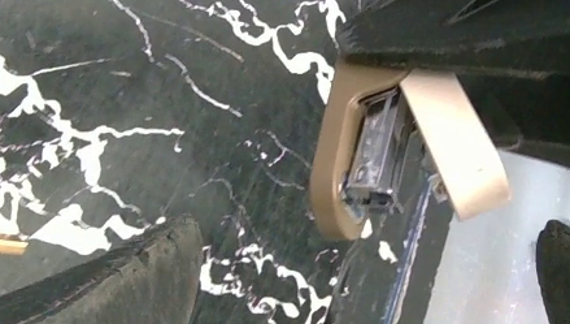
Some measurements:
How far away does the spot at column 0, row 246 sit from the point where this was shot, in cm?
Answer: 22.2cm
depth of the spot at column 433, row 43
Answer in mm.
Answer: 150mm
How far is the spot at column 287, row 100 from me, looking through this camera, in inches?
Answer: 13.3in
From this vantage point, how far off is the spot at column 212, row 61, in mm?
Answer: 296mm
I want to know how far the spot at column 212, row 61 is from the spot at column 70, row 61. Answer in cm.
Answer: 7.3cm
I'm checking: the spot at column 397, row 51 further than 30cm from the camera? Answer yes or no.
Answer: no
